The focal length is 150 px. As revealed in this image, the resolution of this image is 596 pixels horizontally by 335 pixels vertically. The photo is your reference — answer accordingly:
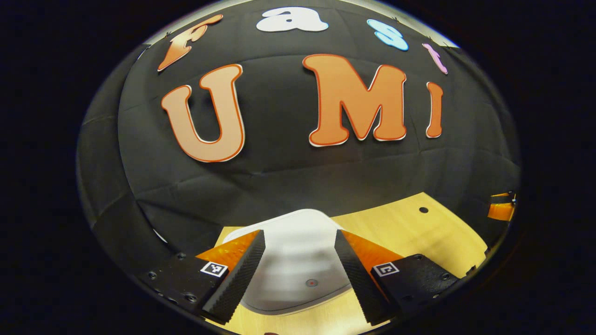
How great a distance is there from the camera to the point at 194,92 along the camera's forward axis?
29.9 centimetres

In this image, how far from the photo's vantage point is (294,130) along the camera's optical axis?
0.395m

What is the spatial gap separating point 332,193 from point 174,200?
66.4 centimetres

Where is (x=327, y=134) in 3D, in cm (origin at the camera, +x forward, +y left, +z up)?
(40.6, -8.4, 11.4)

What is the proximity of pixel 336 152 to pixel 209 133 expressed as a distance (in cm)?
39.6

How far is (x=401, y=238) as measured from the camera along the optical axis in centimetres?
43.9

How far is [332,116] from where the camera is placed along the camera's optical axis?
0.378 meters

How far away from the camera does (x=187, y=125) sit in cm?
35.3

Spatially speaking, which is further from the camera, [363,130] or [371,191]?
[371,191]

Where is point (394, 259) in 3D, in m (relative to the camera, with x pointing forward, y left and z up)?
(0.069, -0.068, -0.073)

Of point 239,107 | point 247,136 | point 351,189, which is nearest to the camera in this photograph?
point 239,107

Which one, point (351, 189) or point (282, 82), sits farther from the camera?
point (351, 189)

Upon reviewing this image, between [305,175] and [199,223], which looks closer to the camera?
[305,175]

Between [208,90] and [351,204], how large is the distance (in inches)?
28.88

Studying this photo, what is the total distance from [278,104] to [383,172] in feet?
1.581

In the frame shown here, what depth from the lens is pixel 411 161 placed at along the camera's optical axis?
1.697 feet

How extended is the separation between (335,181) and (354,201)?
0.617ft

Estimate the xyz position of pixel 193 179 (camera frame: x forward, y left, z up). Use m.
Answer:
(0.455, 0.396, -0.042)

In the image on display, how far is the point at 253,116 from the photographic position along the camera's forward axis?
1.185ft

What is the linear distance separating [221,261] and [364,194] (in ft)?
2.043

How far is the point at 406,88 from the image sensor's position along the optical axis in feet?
1.084

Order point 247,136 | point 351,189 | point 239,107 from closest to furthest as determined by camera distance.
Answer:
point 239,107, point 247,136, point 351,189

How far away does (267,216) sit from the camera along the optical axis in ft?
1.998
